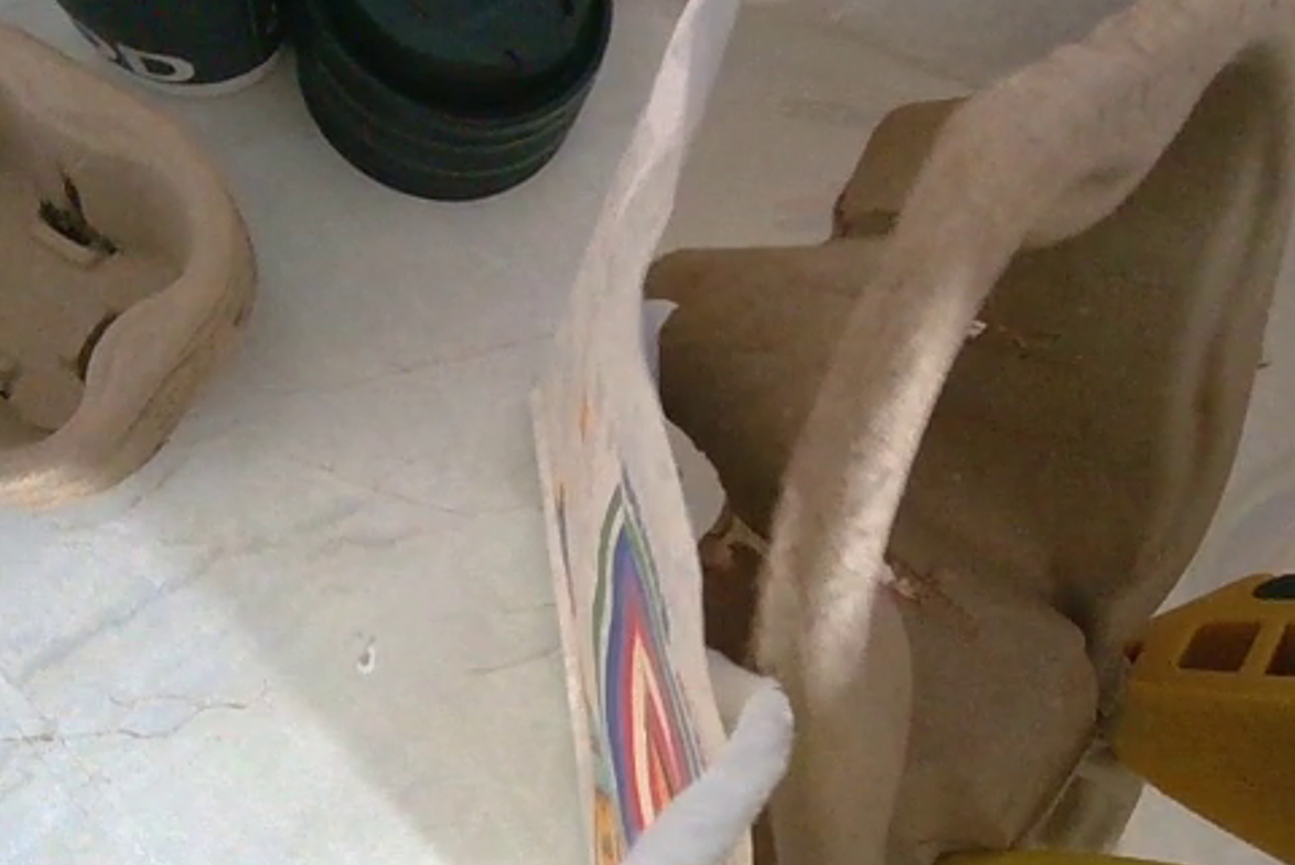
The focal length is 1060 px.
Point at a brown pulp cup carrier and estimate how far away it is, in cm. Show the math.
Pixel: (68, 249)
Edge pixels: (71, 63), (71, 497)
Span in the image = 497 - 63 = 434 px
Real span ≈ 10.6 cm
Depth = focal length · real span / span in the image = 1060 · 10.6 / 434 = 25.9 cm
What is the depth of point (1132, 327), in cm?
14.2
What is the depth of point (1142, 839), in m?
0.379
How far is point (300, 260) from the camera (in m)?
0.332
